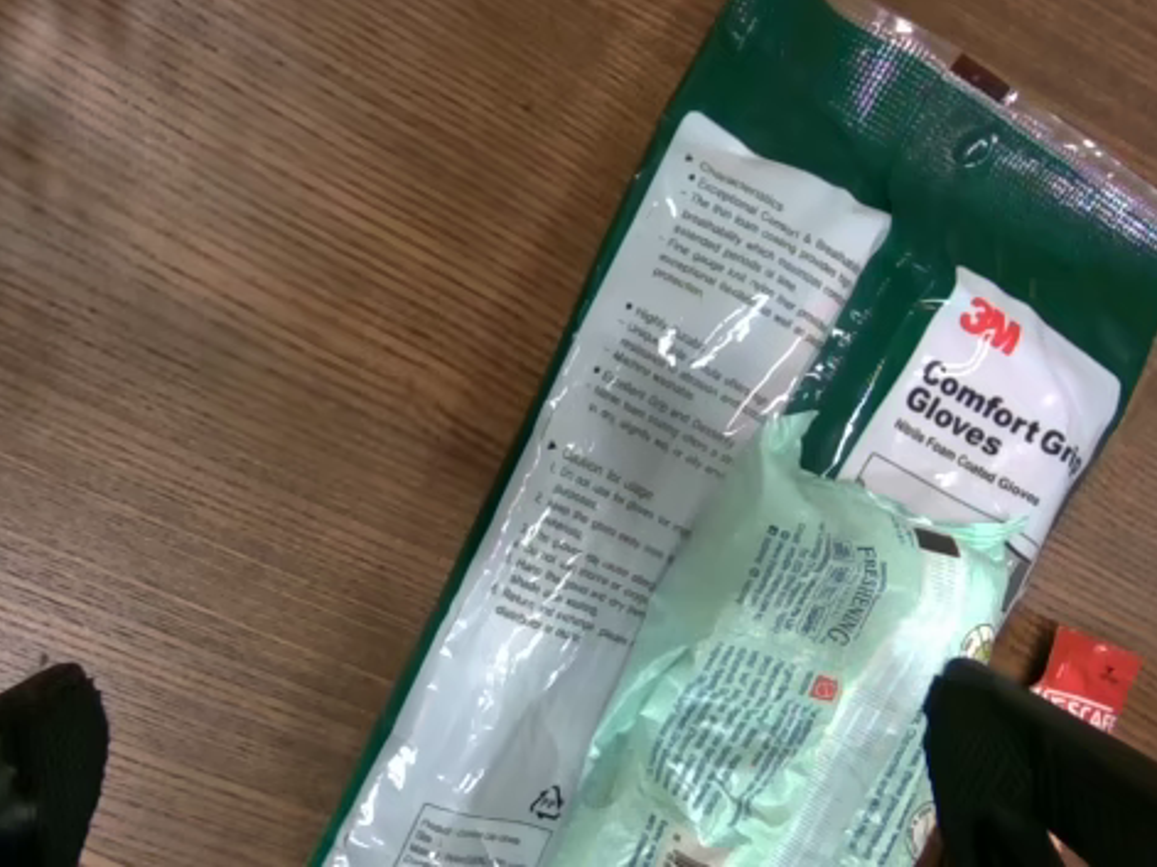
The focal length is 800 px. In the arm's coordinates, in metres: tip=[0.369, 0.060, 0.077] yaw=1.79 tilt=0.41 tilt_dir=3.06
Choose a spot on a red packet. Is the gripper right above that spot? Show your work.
Red packet: pixel (1089, 674)
Going straight down, the gripper lands at: (471, 560)
Error right in the image ≈ 0.157 m
Error up in the image ≈ -0.034 m
Image right, in the arm's axes = (cos(yaw), sin(yaw)) = (cos(1.79), sin(1.79)) = (-0.217, 0.976)
Image up, in the arm's axes = (-sin(yaw), cos(yaw)) = (-0.976, -0.217)
Move = error right × image right + error up × image up = 0.157 × (-0.217, 0.976) + (-0.034) × (-0.976, -0.217) = (-0.001, 0.161) m
Goal = tip + move = (0.369, 0.060) + (-0.001, 0.161) = (0.368, 0.221) m
Length of the move = √((-0.001)² + 0.161²) = 0.161 m
Lined up (within 0.02 m)? 0.161 ≥ 0.02, so no
